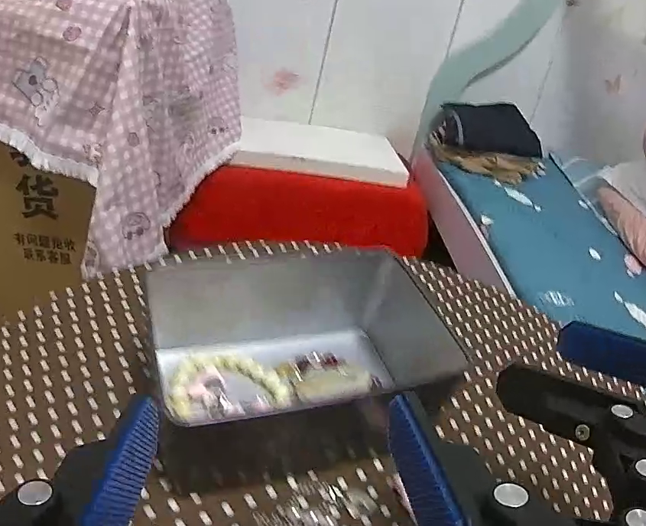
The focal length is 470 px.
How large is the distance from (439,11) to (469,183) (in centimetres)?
59.4

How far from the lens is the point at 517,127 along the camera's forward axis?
137.9 cm

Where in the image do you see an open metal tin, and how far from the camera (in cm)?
(260,298), 26.3 cm

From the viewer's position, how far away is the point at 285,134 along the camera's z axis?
144.8 centimetres

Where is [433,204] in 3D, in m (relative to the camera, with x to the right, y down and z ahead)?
(0.351, -0.183, 1.459)

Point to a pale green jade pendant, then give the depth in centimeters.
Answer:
(329, 379), 27.4 centimeters

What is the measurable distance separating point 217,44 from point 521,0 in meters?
1.033

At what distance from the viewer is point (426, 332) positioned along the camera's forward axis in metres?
0.249

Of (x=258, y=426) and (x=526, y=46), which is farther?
(x=526, y=46)

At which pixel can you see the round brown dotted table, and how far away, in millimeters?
[8, 421], 200 millimeters

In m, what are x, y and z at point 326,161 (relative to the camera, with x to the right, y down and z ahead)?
(0.014, -0.290, 1.333)

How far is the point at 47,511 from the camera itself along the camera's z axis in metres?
0.061

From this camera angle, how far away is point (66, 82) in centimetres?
66.3

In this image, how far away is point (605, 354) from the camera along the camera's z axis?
0.167 meters

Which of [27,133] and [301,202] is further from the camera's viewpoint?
[301,202]

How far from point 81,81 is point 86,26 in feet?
0.314

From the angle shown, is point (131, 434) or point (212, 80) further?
point (212, 80)

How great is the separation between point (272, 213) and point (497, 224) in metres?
0.630

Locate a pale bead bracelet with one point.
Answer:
(229, 375)

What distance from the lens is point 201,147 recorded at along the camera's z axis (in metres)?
1.204

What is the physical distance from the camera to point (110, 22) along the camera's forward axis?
64.0cm
